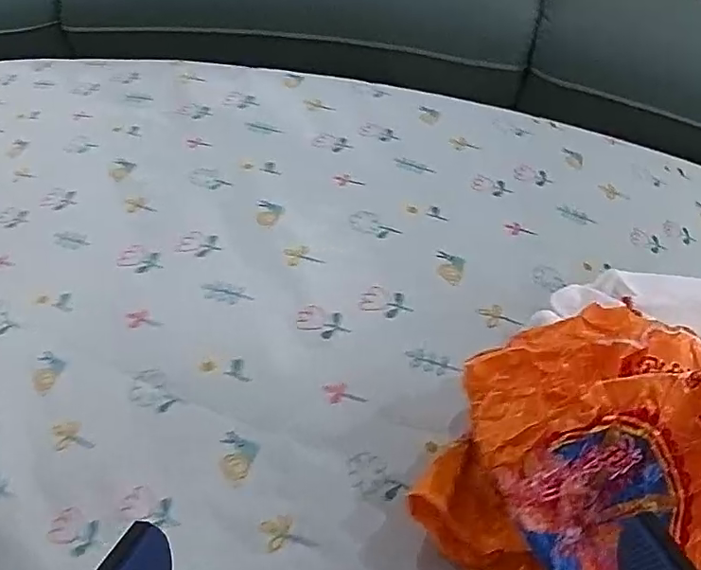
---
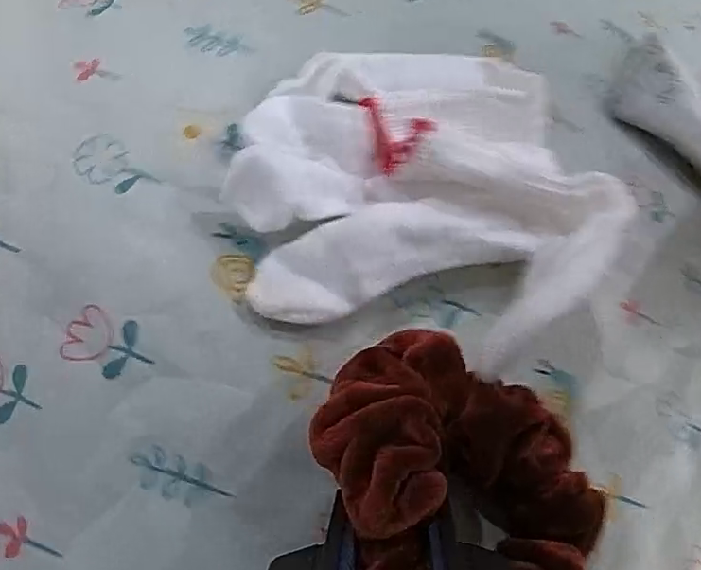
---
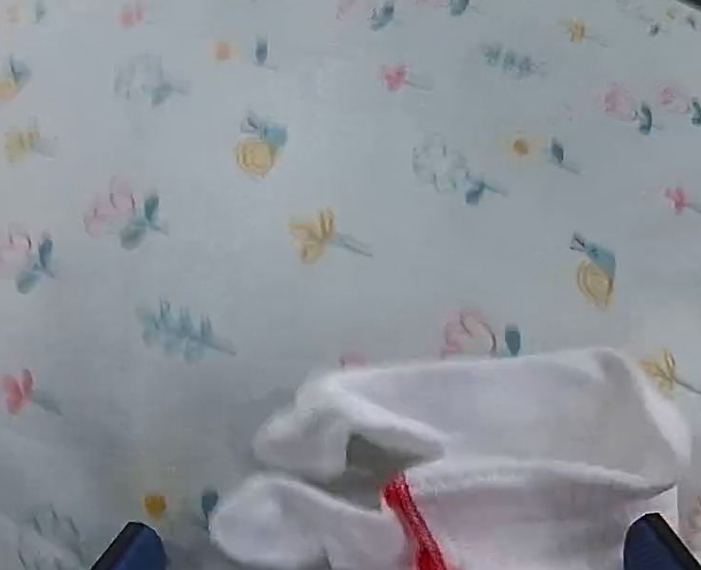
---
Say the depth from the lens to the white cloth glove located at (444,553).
102 mm.
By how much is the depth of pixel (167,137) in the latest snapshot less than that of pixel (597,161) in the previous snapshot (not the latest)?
47 mm.
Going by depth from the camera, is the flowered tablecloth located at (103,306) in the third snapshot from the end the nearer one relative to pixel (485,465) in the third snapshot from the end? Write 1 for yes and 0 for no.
0
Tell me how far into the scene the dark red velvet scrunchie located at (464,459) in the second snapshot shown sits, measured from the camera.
117 mm.
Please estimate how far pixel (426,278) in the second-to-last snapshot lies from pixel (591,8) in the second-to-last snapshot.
192 mm.
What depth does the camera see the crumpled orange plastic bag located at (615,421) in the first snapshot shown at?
157 mm.
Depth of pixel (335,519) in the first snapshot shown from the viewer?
200 mm.
